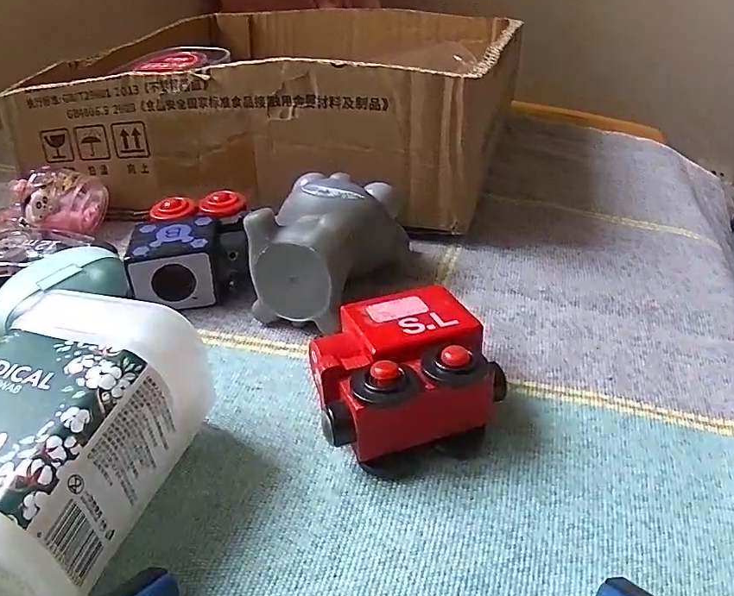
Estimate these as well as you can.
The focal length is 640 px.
Need to know the nearer one: pixel (27, 235) or pixel (82, 530). -> Pixel (82, 530).
what's the real distance pixel (27, 235) to pixel (246, 341)
Report lengths in inches. -> ~5.9 in
I want to know how far pixel (696, 428) is from the camera. Report lengths in inches. -> The camera is 7.7 in from pixel (696, 428).
What depth would a depth sensor at the camera report for pixel (338, 569)? Report lengths in inches. -> It's about 6.0 in away.
